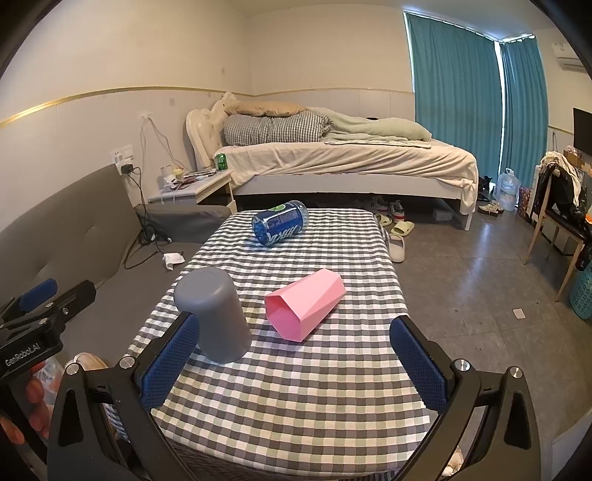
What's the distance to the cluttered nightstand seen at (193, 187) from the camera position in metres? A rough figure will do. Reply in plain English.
It's about 1.14 meters away.
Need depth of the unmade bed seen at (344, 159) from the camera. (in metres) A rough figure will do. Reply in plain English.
Approximately 1.38 meters.
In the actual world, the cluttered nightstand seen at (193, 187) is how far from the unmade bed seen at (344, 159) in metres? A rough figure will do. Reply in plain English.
I get 0.94 meters.
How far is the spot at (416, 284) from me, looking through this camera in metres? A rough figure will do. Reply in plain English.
Estimated at 1.04 meters.
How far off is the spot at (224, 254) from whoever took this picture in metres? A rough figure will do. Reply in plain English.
I'd say 0.45 meters.
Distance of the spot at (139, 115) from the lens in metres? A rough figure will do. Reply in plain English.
0.94 meters.
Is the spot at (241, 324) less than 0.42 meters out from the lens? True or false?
True.
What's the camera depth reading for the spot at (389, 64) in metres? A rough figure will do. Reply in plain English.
I'd say 1.97 meters.
